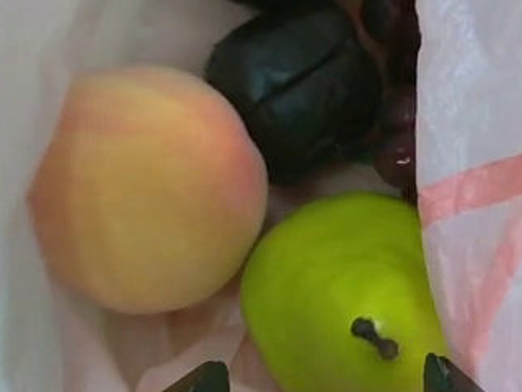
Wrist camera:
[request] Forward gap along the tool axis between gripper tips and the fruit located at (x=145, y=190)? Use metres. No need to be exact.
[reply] 0.06 m
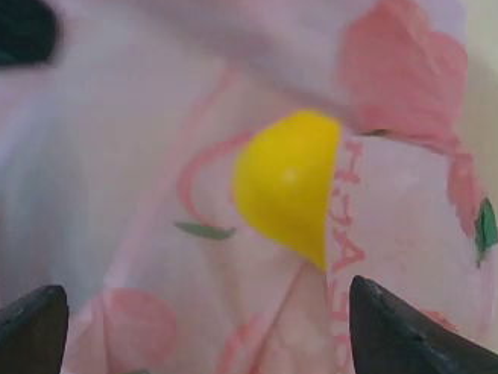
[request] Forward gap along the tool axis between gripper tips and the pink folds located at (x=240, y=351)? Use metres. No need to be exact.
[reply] 0.05 m
